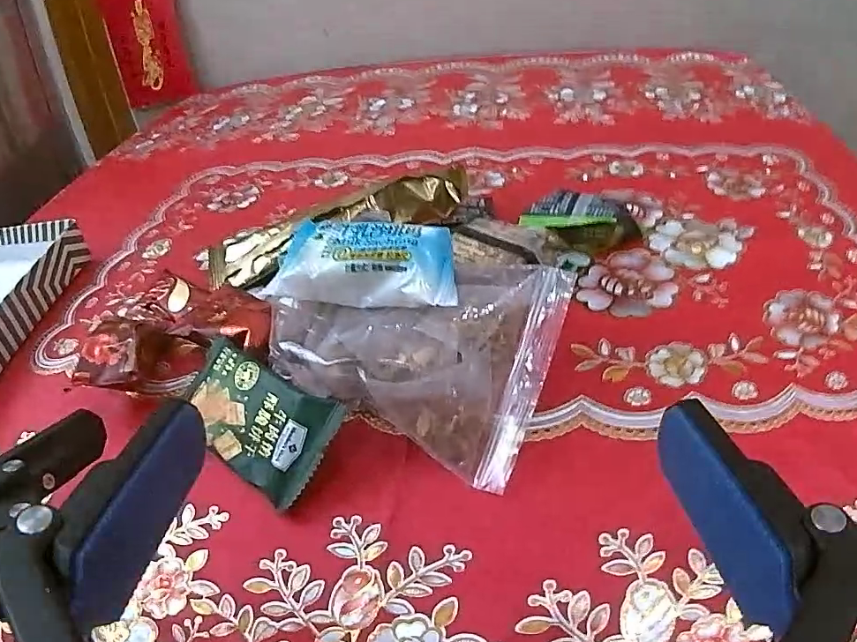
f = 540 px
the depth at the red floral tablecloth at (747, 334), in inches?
9.4 inches
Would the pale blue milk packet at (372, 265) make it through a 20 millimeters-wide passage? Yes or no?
no
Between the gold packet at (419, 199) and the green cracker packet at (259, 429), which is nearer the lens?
the green cracker packet
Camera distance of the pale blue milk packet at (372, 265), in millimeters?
223 millimeters
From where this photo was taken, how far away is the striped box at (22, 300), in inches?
12.2 inches
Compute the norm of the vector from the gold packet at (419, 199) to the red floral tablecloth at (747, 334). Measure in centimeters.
20.5 centimeters
